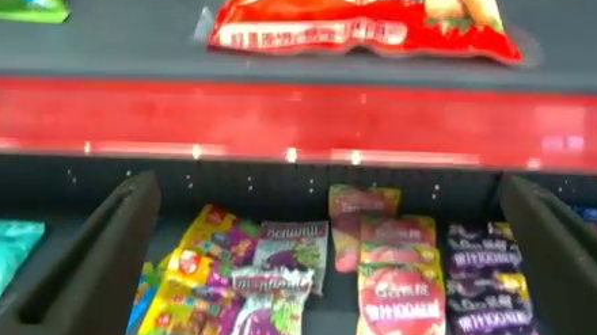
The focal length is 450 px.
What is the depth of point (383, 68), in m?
0.245
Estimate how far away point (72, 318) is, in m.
0.079
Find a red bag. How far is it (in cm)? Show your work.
Pixel: (399, 6)
Opposite edges: (228, 0), (498, 11)
Size in the image = sqrt((498 - 228)^2 + (11 - 0)^2) = 270 px
Physical size: about 15.2 cm
Depth = focal length * physical size / size in the image = 450 * 15.2 / 270 = 25.3 cm
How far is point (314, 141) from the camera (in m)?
0.243
